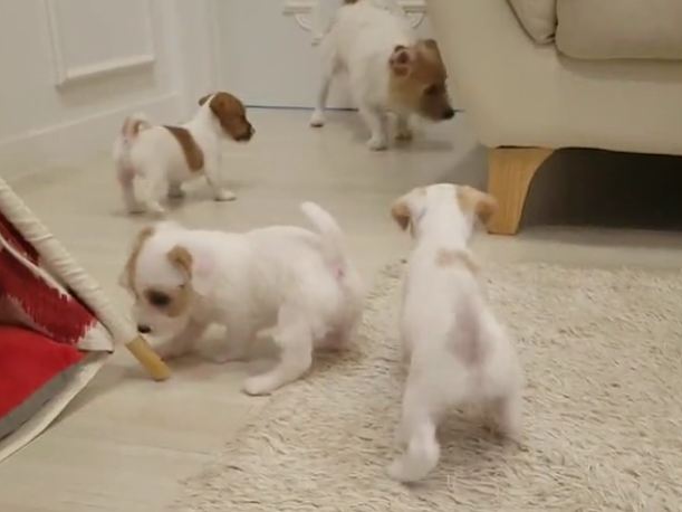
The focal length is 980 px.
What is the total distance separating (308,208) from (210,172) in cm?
93

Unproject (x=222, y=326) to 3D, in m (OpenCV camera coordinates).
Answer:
(-0.17, 0.10, 1.40)

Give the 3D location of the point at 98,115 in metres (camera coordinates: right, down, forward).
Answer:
(-0.68, -0.39, 2.75)

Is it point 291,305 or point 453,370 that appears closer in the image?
point 453,370

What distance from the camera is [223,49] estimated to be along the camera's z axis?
132 inches

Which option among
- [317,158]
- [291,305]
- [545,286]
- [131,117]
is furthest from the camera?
[317,158]

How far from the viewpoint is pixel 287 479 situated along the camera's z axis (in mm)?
1025

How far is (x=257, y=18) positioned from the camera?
328cm

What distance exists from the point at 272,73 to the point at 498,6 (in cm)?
170

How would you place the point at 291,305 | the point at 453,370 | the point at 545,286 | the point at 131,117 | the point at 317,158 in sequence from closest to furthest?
the point at 453,370
the point at 291,305
the point at 545,286
the point at 131,117
the point at 317,158

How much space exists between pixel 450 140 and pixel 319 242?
1594 mm

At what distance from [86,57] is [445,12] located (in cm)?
128

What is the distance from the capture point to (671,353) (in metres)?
1.27

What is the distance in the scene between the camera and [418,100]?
2.66 meters

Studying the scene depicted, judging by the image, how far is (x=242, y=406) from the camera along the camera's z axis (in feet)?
3.96

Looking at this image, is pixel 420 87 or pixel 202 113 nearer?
pixel 202 113

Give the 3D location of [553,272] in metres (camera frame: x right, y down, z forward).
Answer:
(0.35, 0.03, 1.60)

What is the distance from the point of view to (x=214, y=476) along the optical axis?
1.03 metres

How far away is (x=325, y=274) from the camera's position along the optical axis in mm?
1248

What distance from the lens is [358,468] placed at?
104 centimetres

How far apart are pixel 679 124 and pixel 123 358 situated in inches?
39.9

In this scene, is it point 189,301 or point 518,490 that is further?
point 189,301

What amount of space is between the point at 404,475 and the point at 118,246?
3.35 feet
